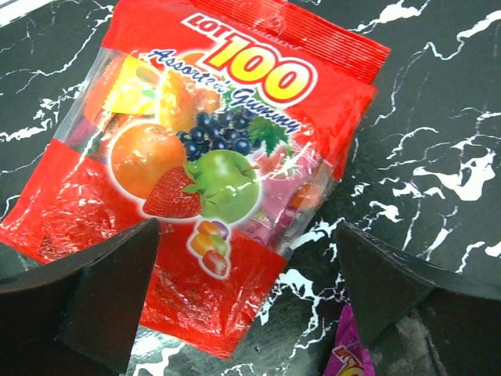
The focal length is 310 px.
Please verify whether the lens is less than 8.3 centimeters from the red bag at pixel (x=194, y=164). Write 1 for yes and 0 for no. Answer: 0
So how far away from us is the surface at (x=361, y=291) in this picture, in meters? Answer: 0.12 meters.
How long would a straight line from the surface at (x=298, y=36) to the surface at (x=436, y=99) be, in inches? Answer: 5 inches.
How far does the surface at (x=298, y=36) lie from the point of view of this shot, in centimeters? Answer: 16 centimeters.
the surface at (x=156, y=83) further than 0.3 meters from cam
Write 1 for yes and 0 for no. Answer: 0
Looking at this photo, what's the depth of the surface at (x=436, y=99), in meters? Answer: 0.21 meters.
